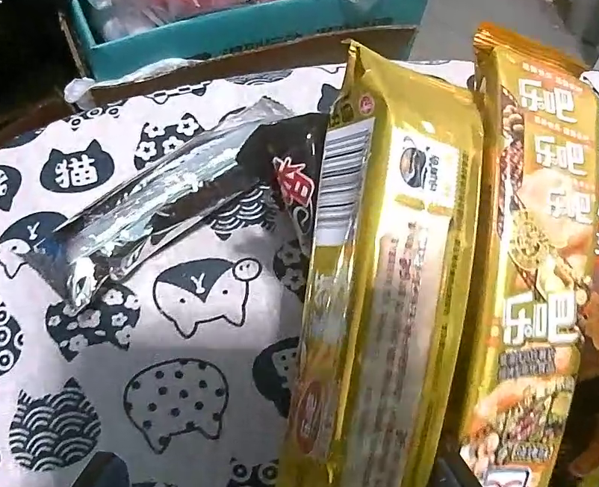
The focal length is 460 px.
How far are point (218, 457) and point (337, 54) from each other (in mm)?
405

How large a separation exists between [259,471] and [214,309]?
7.1cm

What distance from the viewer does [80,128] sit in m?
0.227

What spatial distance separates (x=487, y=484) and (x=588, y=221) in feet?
0.268

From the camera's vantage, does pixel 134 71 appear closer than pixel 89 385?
No

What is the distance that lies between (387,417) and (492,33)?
0.380 ft

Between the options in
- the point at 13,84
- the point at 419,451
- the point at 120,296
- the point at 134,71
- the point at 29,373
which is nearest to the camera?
the point at 419,451

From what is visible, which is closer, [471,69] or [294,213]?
[294,213]

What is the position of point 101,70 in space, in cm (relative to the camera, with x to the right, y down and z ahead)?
(-16.1, -15.2, 34.1)

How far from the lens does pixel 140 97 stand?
0.793 ft

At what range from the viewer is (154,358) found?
0.572ft

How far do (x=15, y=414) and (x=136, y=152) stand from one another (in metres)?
0.142

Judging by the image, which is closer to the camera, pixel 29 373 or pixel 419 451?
pixel 419 451

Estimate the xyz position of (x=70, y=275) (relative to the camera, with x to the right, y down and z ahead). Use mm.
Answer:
(-90, 10, 165)

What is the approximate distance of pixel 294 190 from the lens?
0.130 meters

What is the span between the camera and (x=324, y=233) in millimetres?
115

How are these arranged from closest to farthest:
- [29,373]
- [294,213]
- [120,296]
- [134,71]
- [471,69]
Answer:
[294,213] → [29,373] → [120,296] → [471,69] → [134,71]

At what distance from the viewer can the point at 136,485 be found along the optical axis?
14.4 centimetres

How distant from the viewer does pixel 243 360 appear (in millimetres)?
182

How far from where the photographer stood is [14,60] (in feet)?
1.614

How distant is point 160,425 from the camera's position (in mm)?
160

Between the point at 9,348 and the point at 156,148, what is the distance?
124mm

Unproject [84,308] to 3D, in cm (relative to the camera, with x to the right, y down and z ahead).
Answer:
(-9.1, 2.5, 17.8)
